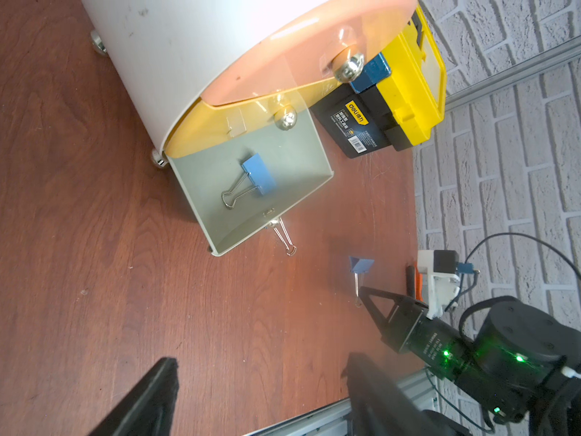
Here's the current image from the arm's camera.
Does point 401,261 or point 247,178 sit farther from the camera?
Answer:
point 401,261
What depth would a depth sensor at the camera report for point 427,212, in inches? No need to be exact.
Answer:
32
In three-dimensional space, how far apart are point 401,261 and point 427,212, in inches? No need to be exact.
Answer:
9
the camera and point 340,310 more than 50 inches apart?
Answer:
nope
